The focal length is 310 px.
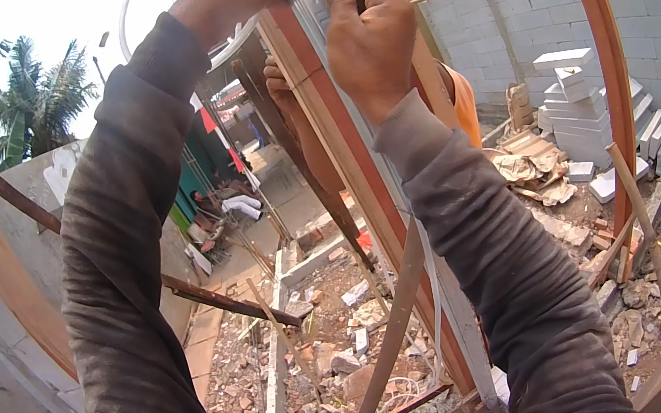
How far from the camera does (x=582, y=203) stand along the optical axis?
1891 millimetres

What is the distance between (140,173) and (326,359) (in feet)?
6.661

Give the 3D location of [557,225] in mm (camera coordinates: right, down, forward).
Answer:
(1811, 194, 1935)

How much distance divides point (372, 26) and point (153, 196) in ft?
0.720

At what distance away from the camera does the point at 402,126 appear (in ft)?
0.742

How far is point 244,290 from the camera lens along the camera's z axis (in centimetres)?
421.3

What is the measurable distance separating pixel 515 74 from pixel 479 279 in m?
4.411

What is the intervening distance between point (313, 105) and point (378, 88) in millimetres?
192

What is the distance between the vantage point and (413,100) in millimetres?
221

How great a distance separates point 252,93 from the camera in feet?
2.117

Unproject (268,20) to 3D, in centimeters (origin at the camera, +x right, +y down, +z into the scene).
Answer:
(-8.5, -24.5, 34.4)

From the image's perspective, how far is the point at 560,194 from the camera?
6.865 ft

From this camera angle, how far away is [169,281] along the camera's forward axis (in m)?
1.061

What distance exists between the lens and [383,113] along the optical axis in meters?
0.229

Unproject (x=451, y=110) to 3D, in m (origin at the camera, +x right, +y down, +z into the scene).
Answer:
(0.196, -0.154, 0.447)

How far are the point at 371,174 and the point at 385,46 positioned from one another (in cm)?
24.8

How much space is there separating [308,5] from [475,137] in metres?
0.654

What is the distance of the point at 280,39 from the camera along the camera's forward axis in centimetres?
35.6
